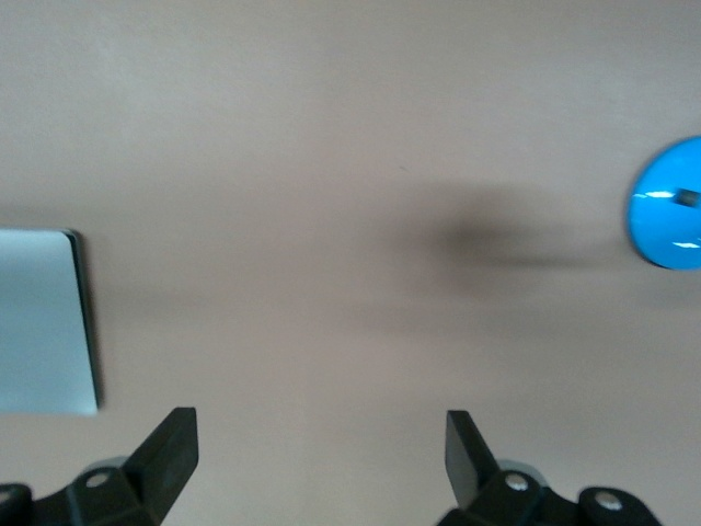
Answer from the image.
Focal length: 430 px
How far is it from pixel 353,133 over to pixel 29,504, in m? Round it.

approximately 0.37 meters

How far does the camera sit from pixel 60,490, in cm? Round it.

approximately 10 centimeters

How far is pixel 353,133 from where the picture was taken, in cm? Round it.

approximately 41 centimeters

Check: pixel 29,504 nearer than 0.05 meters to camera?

no

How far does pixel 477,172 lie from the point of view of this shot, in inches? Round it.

approximately 17 inches

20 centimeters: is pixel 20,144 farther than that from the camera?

yes

